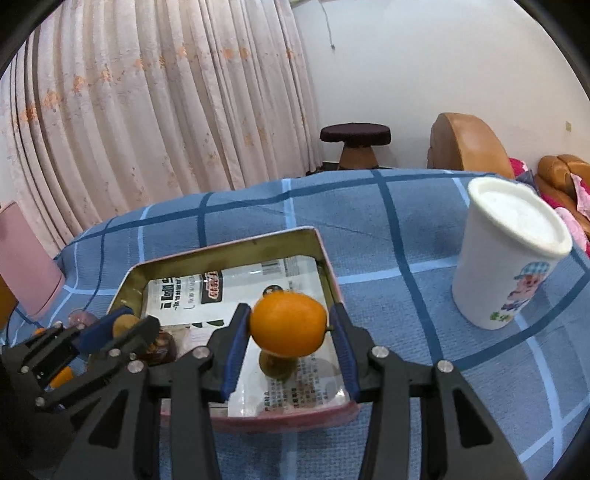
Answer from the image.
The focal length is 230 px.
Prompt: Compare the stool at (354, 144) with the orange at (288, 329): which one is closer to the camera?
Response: the orange

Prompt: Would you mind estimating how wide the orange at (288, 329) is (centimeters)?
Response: Around 3.8cm, I'd say.

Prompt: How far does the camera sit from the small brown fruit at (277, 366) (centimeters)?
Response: That's 14.1cm.

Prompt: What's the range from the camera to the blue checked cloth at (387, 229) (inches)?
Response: It's about 8.2in away.

